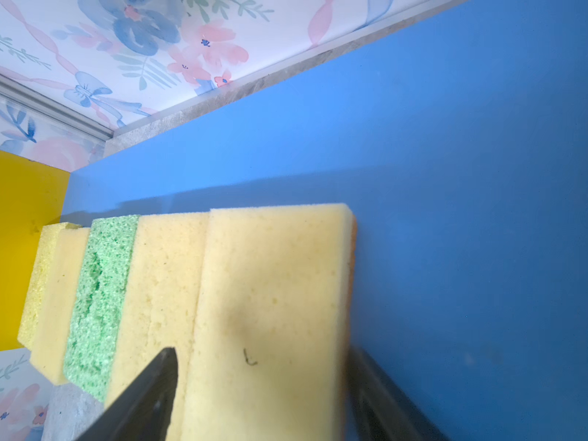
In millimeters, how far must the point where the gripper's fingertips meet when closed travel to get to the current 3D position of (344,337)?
33

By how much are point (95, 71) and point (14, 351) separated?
57.8cm

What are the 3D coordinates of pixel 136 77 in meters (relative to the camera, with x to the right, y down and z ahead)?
(-0.291, -0.247, 0.419)

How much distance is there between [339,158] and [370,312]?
6.6 centimetres

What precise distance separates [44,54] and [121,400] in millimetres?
591

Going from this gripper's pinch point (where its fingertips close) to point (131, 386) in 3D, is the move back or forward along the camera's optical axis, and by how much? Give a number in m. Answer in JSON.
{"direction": "back", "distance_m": 0.026}

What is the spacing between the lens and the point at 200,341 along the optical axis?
0.111 meters

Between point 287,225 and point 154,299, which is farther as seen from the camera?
point 154,299

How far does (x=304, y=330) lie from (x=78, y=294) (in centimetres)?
19.5

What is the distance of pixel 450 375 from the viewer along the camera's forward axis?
3.51 inches

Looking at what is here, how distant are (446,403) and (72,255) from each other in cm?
26.6

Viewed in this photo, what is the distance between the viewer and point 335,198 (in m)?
0.119

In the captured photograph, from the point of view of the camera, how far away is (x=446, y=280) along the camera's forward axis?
0.095 meters

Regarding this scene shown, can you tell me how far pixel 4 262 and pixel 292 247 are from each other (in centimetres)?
34.1

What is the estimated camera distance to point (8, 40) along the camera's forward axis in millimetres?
348

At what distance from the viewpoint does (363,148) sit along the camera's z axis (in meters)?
0.117

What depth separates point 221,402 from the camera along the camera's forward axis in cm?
10.0

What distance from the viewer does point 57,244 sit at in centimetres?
21.4

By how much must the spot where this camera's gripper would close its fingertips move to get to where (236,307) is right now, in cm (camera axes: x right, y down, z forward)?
(-1.2, -1.5, 1.3)

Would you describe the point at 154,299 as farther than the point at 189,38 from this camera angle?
No

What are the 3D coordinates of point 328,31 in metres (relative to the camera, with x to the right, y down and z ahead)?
(0.042, -0.229, 0.326)

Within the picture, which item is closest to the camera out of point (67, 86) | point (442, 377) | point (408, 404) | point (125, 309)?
point (408, 404)

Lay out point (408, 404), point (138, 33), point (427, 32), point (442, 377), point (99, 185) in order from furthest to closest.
point (138, 33) → point (99, 185) → point (427, 32) → point (442, 377) → point (408, 404)

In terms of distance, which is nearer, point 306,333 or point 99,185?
point 306,333

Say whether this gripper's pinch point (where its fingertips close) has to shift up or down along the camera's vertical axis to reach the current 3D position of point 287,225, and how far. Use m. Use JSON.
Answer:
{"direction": "up", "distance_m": 0.048}

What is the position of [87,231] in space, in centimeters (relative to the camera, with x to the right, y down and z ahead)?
(-17.7, 0.9, 18.9)

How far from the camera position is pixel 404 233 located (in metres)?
0.103
